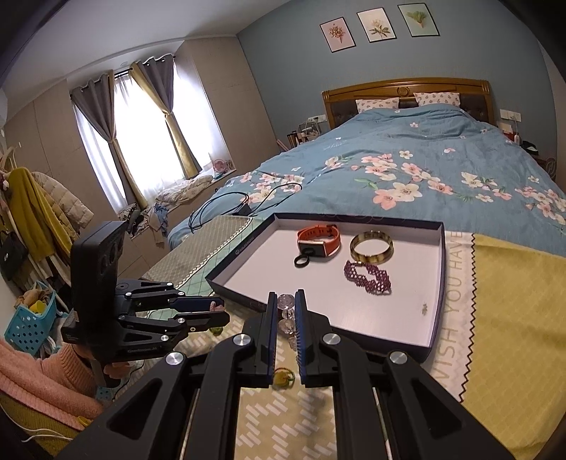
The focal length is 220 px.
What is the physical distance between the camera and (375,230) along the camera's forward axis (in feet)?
0.995

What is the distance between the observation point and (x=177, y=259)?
454 millimetres

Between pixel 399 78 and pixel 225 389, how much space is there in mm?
2396

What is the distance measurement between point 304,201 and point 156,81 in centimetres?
261.1

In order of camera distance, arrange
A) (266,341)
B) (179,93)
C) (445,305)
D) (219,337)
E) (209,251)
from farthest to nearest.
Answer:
1. (179,93)
2. (209,251)
3. (219,337)
4. (445,305)
5. (266,341)

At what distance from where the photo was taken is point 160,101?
1.802m

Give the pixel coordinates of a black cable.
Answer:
[247,201]

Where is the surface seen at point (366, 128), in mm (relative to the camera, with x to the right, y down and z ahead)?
(608, -859, 1357)

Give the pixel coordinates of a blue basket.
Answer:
(30, 324)

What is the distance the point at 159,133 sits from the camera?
1990mm

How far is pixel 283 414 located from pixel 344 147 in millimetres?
1061

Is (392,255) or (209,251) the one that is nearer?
(392,255)

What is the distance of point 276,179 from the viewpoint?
3.448ft

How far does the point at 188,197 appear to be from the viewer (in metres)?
2.074

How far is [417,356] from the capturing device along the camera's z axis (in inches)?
5.52

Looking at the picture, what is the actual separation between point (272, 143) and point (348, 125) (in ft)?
4.780

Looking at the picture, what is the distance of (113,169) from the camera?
166.6cm

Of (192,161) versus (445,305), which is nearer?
(445,305)

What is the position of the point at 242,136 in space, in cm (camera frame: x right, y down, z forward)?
(-51.3, -135.0, 243.0)
